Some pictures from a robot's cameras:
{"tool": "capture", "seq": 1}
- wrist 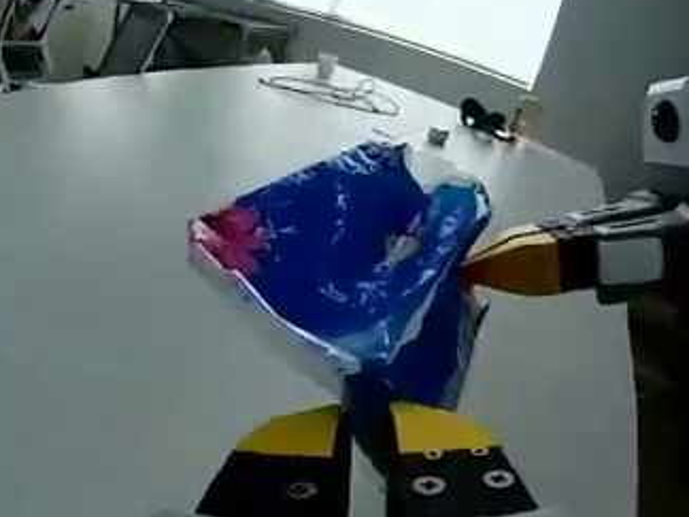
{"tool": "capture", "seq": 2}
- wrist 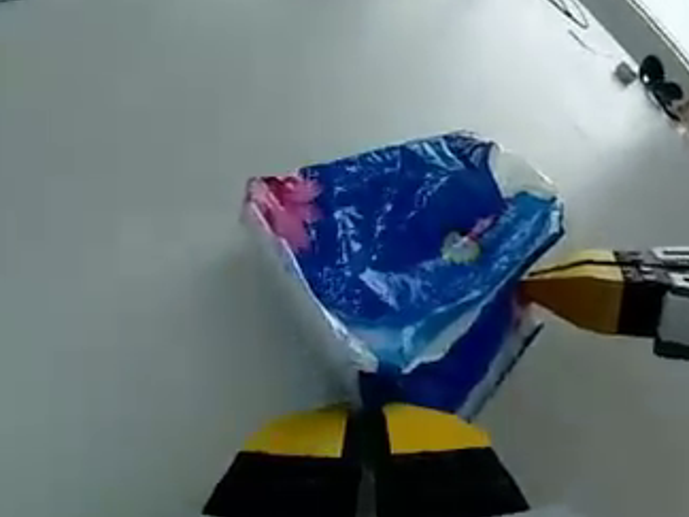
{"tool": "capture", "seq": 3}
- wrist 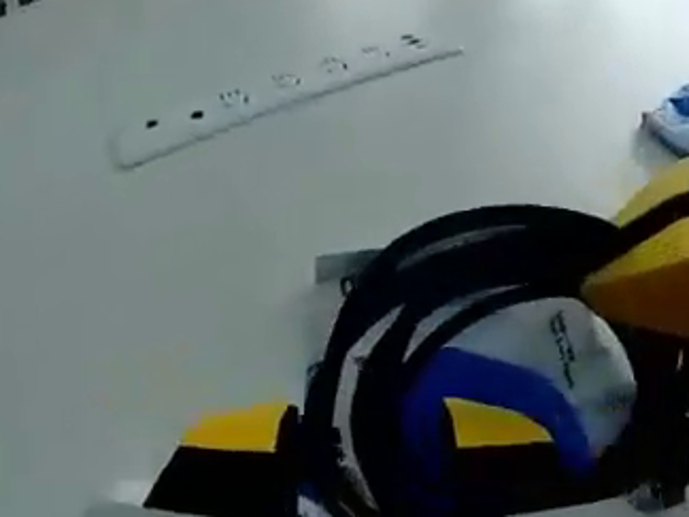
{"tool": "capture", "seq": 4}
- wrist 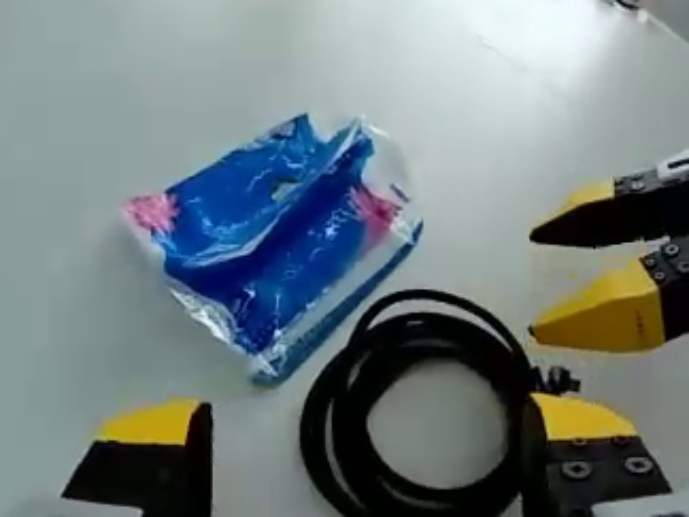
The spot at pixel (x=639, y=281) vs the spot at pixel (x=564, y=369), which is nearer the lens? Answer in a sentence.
Measured from the camera, the closer of the spot at pixel (x=639, y=281) and the spot at pixel (x=564, y=369) is the spot at pixel (x=639, y=281).
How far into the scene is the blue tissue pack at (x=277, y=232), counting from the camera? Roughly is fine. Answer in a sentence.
Seen from the camera, the blue tissue pack at (x=277, y=232) lies at a depth of 200 millimeters.
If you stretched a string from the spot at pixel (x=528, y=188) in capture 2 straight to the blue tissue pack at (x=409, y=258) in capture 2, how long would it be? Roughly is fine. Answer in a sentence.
The direct distance between the spot at pixel (x=528, y=188) in capture 2 and the blue tissue pack at (x=409, y=258) in capture 2 works out to 71 millimeters.
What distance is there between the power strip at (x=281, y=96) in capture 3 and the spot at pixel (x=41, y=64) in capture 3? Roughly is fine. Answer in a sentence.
The estimated distance from the spot at pixel (x=41, y=64) in capture 3 to the power strip at (x=281, y=96) in capture 3 is 307 millimeters.
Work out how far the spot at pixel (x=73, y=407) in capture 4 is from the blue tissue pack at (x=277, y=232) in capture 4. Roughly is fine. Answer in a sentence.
The distance of the spot at pixel (x=73, y=407) in capture 4 from the blue tissue pack at (x=277, y=232) in capture 4 is about 120 millimeters.
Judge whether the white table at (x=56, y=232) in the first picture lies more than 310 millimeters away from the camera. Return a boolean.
true
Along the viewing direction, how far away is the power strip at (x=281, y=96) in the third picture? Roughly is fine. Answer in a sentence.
The distance between the lens and the power strip at (x=281, y=96) in the third picture is 306 millimeters.
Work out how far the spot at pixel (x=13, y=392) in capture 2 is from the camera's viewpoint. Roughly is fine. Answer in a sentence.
The distance from the camera to the spot at pixel (x=13, y=392) in capture 2 is 98 millimeters.
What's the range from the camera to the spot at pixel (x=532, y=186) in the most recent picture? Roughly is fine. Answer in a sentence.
The spot at pixel (x=532, y=186) in the most recent picture is at a depth of 307 millimeters.
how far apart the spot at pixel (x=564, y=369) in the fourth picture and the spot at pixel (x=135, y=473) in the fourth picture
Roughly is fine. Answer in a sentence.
A string stretched from the spot at pixel (x=564, y=369) in the fourth picture to the spot at pixel (x=135, y=473) in the fourth picture would measure 200 millimeters.
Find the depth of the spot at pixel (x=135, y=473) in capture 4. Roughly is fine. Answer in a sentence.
The depth of the spot at pixel (x=135, y=473) in capture 4 is 77 millimeters.
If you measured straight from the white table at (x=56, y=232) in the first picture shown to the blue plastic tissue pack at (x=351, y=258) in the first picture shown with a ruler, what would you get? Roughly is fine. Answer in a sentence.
The segment joining the white table at (x=56, y=232) in the first picture shown and the blue plastic tissue pack at (x=351, y=258) in the first picture shown has a length of 420 millimeters.
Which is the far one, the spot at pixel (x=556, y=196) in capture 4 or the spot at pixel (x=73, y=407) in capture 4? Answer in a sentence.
Between the spot at pixel (x=556, y=196) in capture 4 and the spot at pixel (x=73, y=407) in capture 4, the more distant from the lens is the spot at pixel (x=556, y=196) in capture 4.
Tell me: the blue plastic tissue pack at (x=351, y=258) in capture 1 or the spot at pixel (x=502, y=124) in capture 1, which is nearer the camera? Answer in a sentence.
Between the blue plastic tissue pack at (x=351, y=258) in capture 1 and the spot at pixel (x=502, y=124) in capture 1, the one closer to the camera is the blue plastic tissue pack at (x=351, y=258) in capture 1.
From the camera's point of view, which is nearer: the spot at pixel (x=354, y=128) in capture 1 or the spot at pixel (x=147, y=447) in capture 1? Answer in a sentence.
Of the spot at pixel (x=354, y=128) in capture 1 and the spot at pixel (x=147, y=447) in capture 1, the one in front from the camera's view is the spot at pixel (x=147, y=447) in capture 1.
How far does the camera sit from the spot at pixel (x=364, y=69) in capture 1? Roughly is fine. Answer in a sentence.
The spot at pixel (x=364, y=69) in capture 1 appears at a camera distance of 2190 millimeters.
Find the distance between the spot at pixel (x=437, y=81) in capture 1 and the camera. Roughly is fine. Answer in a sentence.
The distance from the camera to the spot at pixel (x=437, y=81) in capture 1 comes out to 2050 millimeters.
